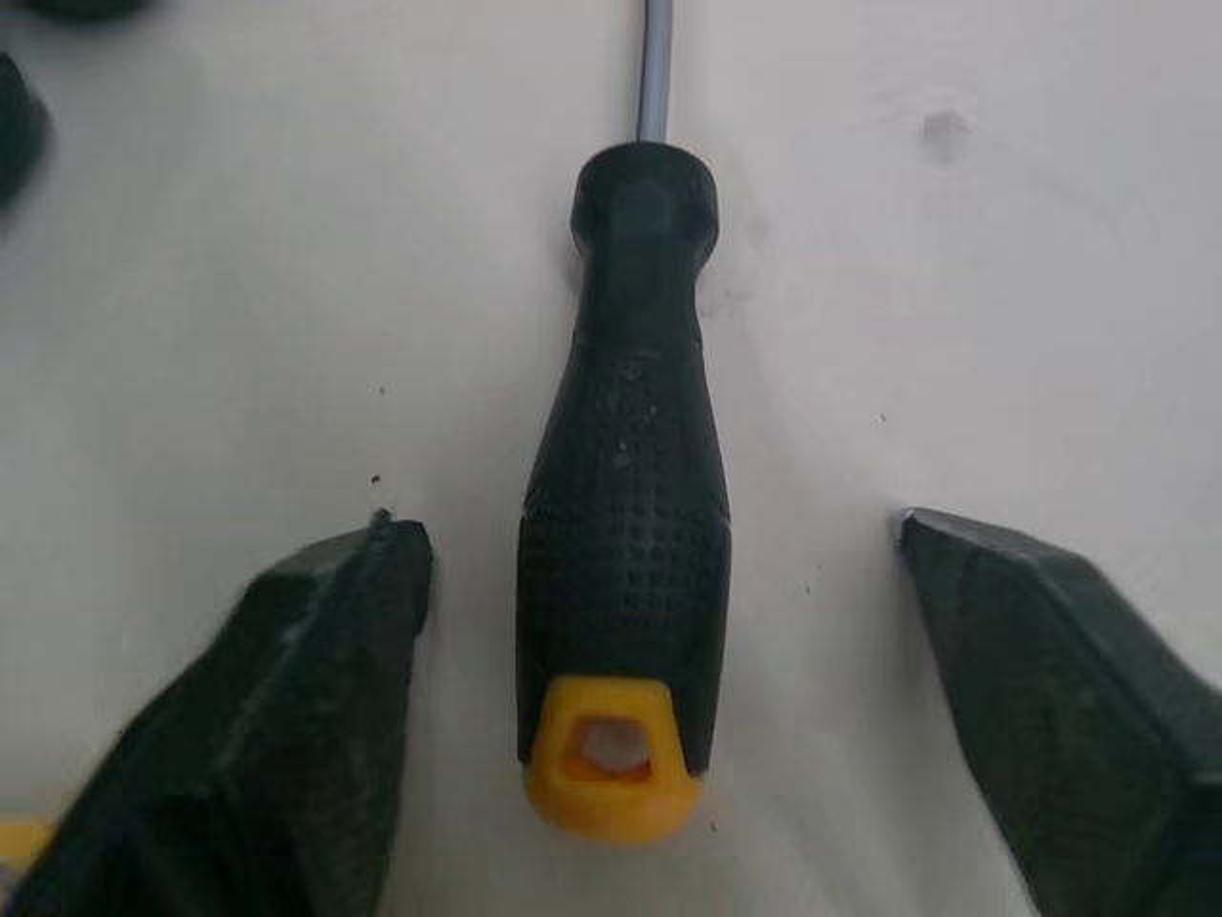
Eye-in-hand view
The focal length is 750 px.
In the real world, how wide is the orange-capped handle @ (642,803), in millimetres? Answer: 16
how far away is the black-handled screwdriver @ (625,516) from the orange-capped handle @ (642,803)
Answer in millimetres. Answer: 29
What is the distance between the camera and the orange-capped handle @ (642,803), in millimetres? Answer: 75
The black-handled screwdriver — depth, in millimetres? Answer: 80
